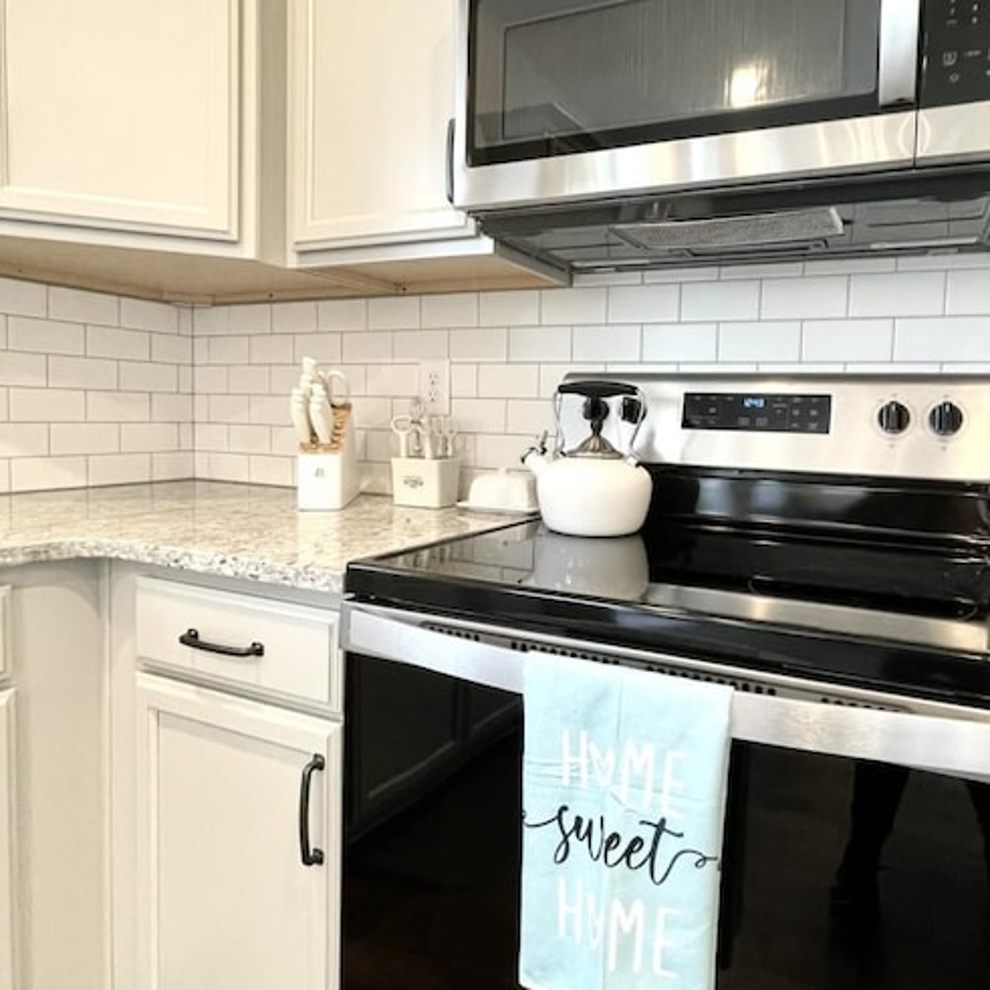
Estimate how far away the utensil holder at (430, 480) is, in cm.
159.7
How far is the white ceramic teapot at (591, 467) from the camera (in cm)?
130.1
